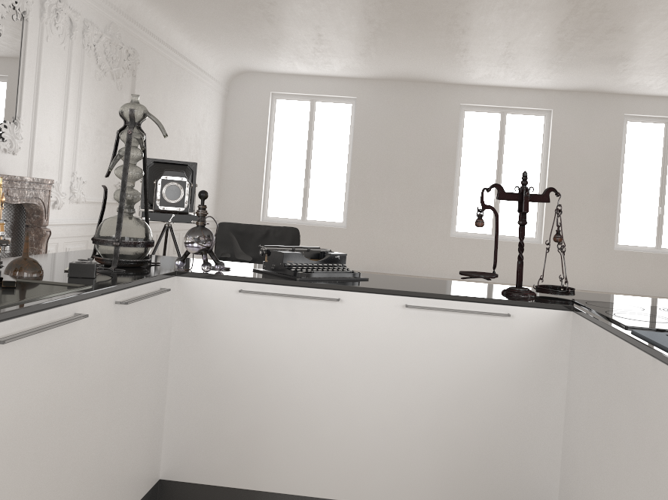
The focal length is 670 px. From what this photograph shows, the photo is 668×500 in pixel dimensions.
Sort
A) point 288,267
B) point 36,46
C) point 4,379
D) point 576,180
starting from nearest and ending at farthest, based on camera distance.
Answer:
1. point 4,379
2. point 288,267
3. point 36,46
4. point 576,180

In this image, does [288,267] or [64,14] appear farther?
[64,14]

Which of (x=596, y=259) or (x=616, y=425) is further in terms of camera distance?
(x=596, y=259)

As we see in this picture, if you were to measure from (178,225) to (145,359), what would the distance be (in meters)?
9.11

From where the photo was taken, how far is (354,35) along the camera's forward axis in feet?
32.4

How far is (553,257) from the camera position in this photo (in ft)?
42.2

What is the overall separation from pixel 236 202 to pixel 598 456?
1191cm

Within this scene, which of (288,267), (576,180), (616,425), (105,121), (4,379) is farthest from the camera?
(576,180)

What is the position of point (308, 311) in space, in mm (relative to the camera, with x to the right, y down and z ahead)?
(-94, 226, 2472)

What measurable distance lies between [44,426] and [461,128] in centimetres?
1216

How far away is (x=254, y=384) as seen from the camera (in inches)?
98.7

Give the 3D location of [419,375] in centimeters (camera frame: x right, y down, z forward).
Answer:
(31, 45, 244)

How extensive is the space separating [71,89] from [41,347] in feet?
21.2

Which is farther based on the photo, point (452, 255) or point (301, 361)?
point (452, 255)

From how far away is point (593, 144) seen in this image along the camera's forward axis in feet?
41.6

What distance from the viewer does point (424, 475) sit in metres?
2.46

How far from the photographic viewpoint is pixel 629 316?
84.3 inches

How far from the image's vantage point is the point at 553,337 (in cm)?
239

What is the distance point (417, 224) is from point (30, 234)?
8.23 metres

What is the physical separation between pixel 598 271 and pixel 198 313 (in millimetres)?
11694

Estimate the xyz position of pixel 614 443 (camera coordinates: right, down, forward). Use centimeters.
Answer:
(77, 53, 185)

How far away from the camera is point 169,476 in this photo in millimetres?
2561

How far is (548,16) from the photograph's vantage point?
8.19 meters
